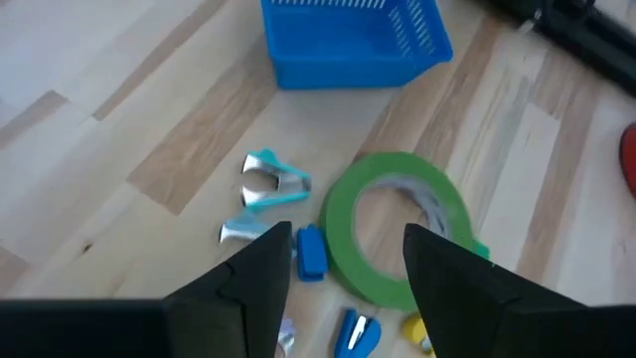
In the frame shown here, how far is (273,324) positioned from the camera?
0.083 m

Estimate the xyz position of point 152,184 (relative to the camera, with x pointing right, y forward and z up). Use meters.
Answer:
(-0.122, 0.236, -0.002)

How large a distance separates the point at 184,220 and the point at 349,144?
0.147 metres

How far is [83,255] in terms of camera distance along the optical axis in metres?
0.213

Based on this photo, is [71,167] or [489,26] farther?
[489,26]

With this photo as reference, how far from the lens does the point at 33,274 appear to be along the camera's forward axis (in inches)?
8.00

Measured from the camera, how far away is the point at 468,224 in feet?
0.846

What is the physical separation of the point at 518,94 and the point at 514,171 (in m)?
0.094

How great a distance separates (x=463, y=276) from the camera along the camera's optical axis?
0.229ft

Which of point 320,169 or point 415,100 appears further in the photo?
point 415,100

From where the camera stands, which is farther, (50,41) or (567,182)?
(567,182)

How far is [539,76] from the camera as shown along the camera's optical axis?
1.204 ft

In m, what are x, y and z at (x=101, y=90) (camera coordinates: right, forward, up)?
(-0.168, 0.248, 0.070)

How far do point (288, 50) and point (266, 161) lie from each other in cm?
12.2

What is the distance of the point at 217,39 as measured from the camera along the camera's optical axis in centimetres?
28.5

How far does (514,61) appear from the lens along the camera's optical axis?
0.365m

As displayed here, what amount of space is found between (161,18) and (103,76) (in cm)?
7.2

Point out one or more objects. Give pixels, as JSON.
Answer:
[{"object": "ring", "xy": [342, 224]}]
